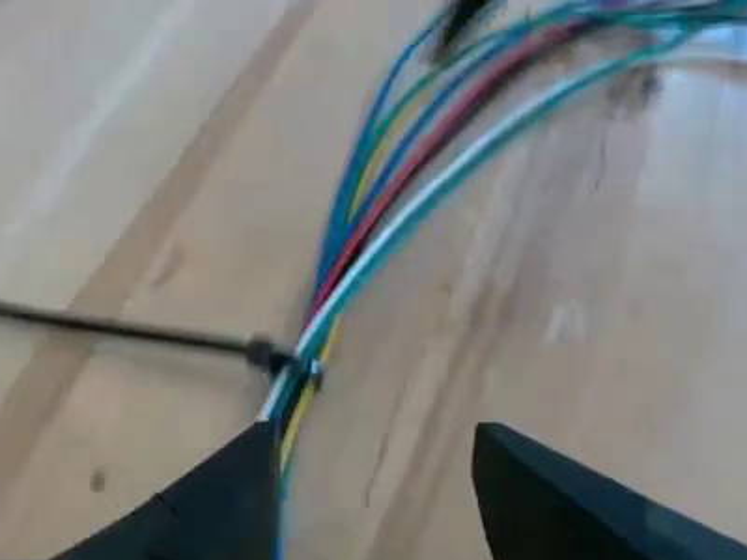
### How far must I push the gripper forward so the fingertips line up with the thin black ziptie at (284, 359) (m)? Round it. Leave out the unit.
0.07

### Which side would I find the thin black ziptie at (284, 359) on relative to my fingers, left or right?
left

